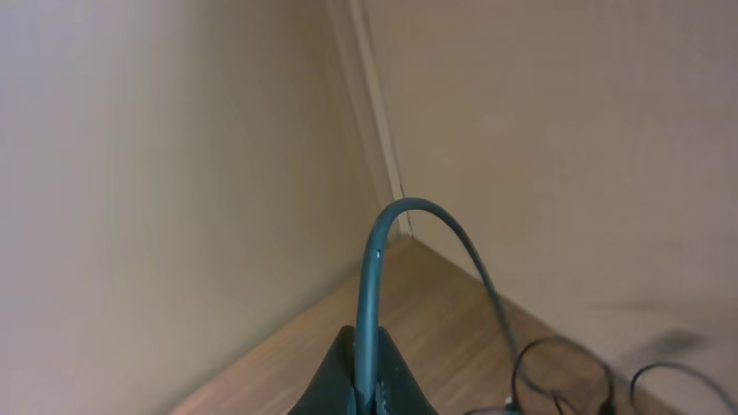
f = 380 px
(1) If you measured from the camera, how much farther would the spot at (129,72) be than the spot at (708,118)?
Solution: 131 mm
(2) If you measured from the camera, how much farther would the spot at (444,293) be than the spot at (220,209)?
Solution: 106 mm
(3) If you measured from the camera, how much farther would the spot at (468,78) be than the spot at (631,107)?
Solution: 115 mm
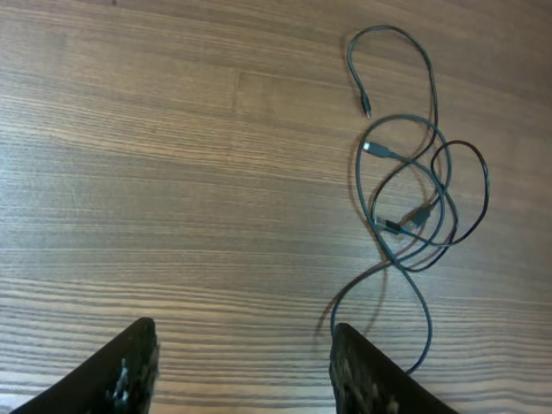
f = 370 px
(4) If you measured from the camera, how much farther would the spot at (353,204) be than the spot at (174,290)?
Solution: 71 mm
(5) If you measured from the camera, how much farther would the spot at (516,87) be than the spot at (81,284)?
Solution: 192 mm
